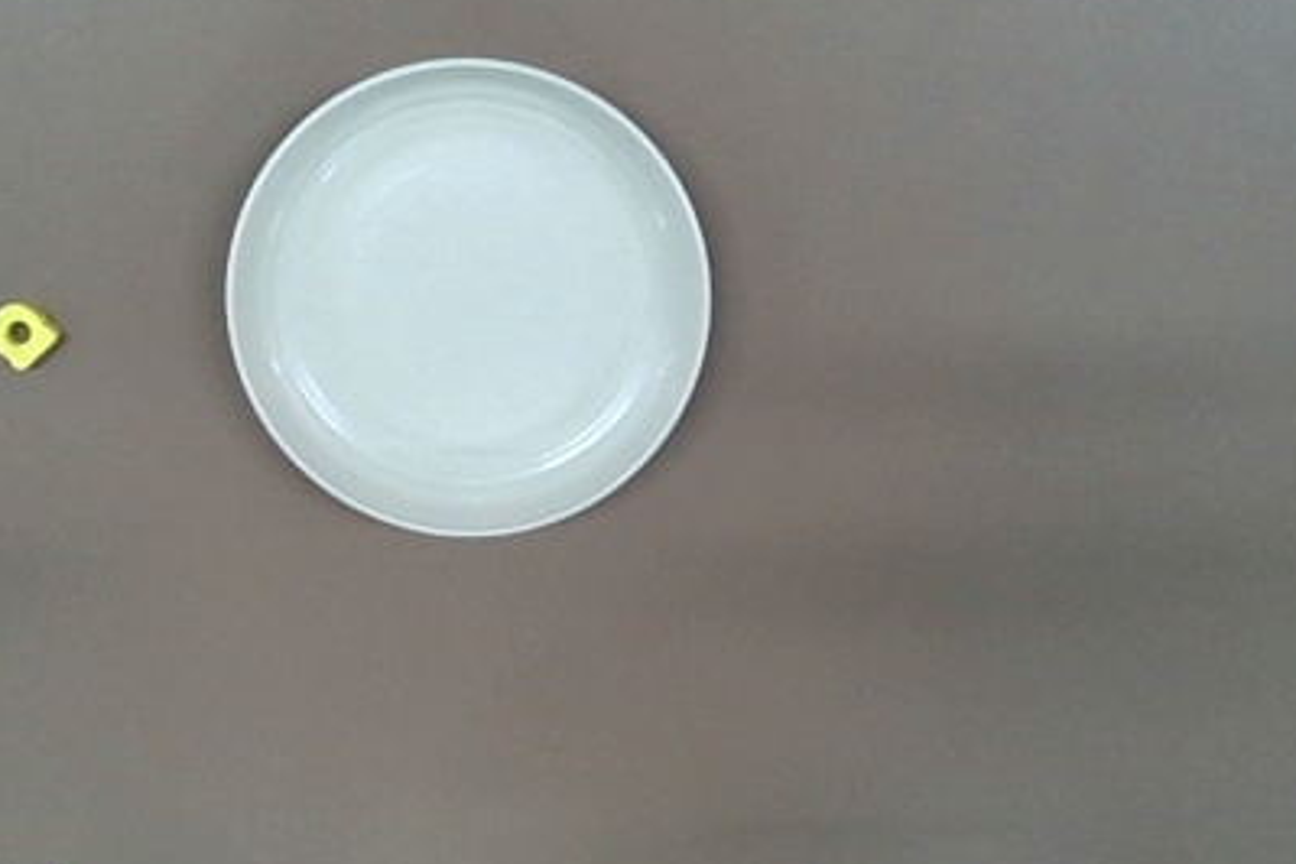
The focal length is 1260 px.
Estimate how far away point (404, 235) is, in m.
0.528
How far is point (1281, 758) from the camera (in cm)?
60.5
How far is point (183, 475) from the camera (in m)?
0.563
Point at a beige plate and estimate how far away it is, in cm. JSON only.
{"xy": [469, 297], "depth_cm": 53.6}
